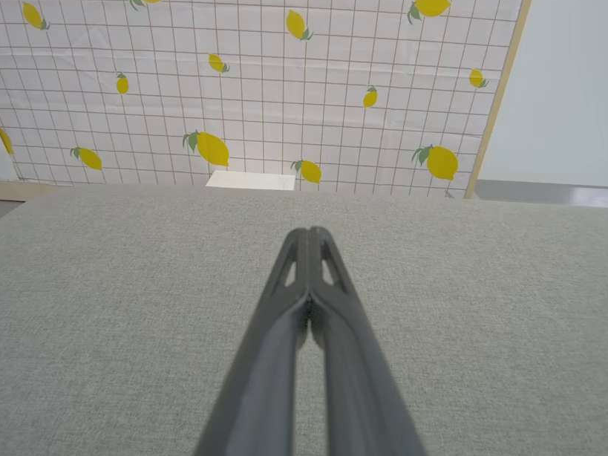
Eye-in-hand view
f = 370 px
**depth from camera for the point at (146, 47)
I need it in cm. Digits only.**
78.9

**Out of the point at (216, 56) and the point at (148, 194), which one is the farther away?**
point at (216, 56)

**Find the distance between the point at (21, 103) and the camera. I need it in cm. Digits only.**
87.0

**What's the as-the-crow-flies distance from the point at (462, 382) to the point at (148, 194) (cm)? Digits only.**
36.9

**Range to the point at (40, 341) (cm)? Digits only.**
23.9

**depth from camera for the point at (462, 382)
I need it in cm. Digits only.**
22.4

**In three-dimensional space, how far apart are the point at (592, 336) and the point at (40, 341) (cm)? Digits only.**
38.3

